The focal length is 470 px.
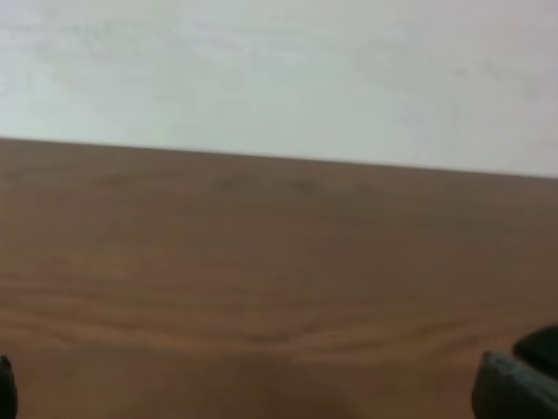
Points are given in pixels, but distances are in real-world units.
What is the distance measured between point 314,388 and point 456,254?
9.26 inches

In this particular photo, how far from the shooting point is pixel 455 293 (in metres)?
0.412

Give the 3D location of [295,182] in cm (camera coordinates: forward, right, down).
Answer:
(56.1, 1.8, -3.2)

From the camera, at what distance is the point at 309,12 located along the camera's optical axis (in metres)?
0.530

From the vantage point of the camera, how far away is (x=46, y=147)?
0.559 metres

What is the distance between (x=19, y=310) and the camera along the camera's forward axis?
1.057 feet

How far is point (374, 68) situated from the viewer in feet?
1.856

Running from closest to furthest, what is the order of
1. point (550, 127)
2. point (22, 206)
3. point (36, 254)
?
point (36, 254)
point (22, 206)
point (550, 127)

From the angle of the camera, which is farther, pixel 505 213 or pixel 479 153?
pixel 479 153

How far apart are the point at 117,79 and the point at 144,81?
0.033 m

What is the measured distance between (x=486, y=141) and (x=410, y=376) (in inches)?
15.72

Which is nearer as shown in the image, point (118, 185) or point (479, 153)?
point (118, 185)

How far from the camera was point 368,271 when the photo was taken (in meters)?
0.422

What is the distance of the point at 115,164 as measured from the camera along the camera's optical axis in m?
0.542

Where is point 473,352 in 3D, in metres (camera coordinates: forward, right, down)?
(0.353, 0.143, 0.105)

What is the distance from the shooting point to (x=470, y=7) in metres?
0.540

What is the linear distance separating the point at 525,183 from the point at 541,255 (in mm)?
184

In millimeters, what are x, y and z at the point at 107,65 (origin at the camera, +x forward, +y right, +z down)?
(543, -205, -171)

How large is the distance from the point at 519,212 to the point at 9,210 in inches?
21.89

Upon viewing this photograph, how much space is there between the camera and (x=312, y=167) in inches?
23.65

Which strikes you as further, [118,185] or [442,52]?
[442,52]

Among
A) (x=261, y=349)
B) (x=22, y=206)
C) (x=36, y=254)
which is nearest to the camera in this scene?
(x=261, y=349)

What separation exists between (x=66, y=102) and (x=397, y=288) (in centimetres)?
44.4
